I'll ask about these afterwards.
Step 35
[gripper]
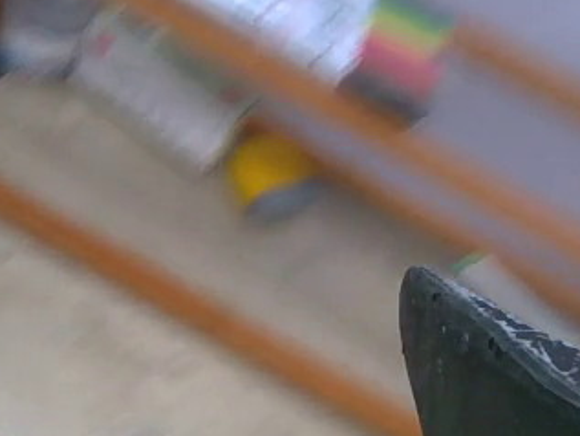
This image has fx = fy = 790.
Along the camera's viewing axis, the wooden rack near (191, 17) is 0.365m out.
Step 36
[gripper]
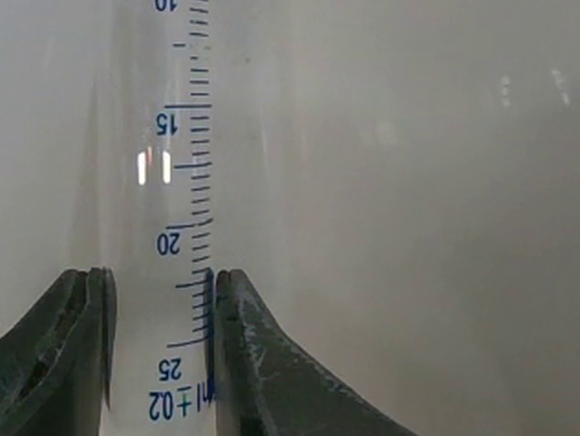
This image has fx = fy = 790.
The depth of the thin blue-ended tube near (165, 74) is 0.124m.
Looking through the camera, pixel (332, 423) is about 0.079m away.
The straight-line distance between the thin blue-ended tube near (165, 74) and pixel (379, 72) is 0.082m.
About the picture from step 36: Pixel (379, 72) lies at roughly 0.194m from the camera.
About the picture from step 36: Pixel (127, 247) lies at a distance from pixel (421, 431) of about 0.112m.
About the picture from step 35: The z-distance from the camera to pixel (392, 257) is 0.553m.
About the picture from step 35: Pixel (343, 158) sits 0.527m from the camera.
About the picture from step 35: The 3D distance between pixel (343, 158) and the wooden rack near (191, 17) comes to 0.189m.
